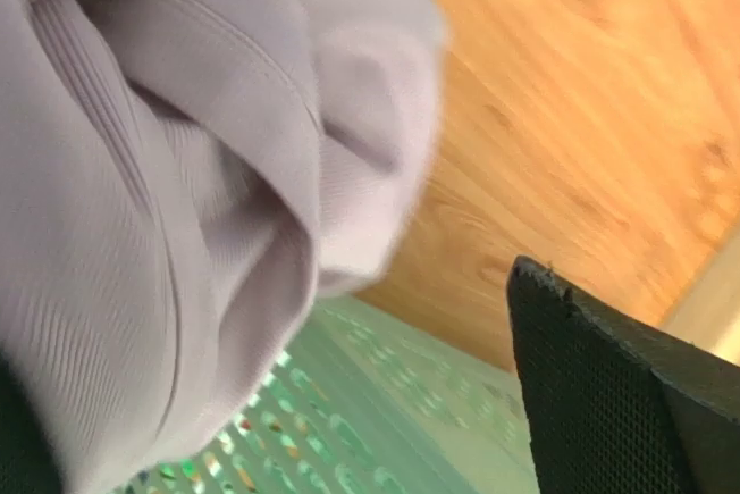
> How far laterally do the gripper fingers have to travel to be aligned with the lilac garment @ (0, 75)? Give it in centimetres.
Looks like 4.2 cm left.
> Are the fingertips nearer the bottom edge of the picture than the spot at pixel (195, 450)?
No.
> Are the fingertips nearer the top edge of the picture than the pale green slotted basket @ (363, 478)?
Yes.
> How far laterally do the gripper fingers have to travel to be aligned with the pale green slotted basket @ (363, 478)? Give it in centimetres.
Looks like 2.1 cm right.
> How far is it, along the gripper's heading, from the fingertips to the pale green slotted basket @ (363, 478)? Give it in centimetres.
Something like 1.3 cm.
